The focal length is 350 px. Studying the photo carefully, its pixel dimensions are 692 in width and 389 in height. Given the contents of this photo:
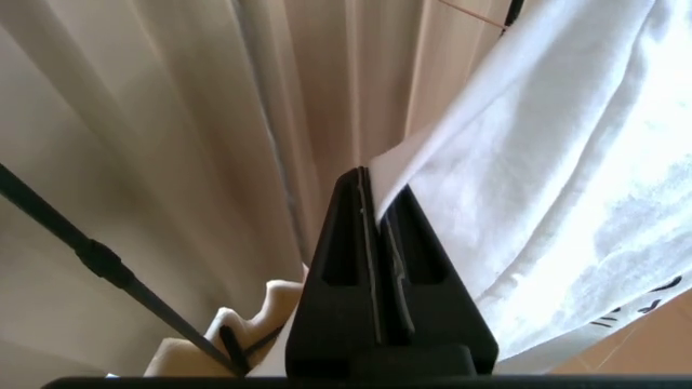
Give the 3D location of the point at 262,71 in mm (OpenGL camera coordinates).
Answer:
(-135, 207, -602)

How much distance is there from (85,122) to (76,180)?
0.110 m

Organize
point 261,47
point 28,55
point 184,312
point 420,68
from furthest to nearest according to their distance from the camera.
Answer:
1. point 184,312
2. point 420,68
3. point 261,47
4. point 28,55

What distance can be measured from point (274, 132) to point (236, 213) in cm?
26.8

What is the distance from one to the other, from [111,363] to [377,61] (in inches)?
43.96

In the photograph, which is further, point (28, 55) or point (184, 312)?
point (184, 312)

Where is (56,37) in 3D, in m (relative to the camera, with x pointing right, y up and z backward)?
(-0.351, 0.192, -0.436)

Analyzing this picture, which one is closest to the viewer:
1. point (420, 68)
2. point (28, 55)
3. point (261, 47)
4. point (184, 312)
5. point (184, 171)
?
point (28, 55)

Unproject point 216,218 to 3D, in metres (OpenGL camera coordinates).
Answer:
(-0.293, -0.060, -0.830)

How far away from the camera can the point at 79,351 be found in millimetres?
891

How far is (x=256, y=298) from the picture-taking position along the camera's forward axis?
1212 mm

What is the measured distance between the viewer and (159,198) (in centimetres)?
69.2

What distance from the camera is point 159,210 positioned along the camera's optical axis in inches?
28.13

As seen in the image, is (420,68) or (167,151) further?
(420,68)

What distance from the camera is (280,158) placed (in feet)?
2.541

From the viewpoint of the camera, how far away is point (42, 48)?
44.1 centimetres

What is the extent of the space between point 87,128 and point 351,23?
482 mm

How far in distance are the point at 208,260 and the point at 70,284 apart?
0.285 metres

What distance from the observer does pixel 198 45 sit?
551 millimetres

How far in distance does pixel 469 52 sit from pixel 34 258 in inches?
42.52

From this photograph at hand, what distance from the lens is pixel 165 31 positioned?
0.527 meters

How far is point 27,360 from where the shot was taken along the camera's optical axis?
810mm
